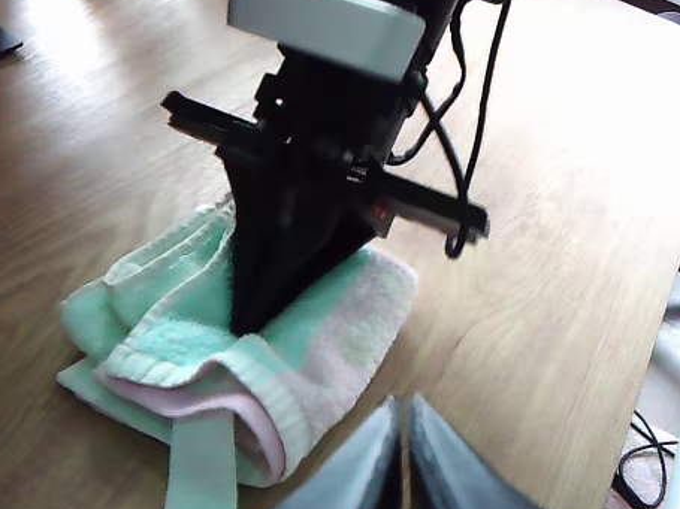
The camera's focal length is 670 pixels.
Operator: am i right that the point at <562, 469> is further from camera than the point at <644, 358>
Return a boolean.
Robot: False
Operator: am i right that the point at <127, 424> is further from camera than the point at <162, 220>
Return a boolean.
Robot: False
Operator: am i right that the point at <178, 114> is further from camera than the point at <166, 466>
Return a boolean.
Robot: True
Operator: Taking depth into account, what's the distance between the point at <160, 266> and the point at <162, 220>? [centimetres]
Robot: 6.7 cm.
